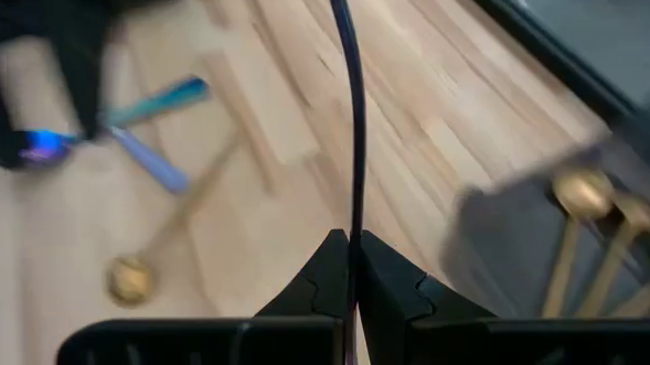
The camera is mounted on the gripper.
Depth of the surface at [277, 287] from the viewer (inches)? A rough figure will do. around 11 inches
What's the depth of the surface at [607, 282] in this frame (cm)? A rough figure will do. around 26 centimeters
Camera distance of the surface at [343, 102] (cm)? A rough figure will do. around 36 centimeters
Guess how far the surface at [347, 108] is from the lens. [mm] around 355 millimeters
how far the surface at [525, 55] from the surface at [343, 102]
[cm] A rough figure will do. around 20 centimeters
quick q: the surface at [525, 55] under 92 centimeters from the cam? yes
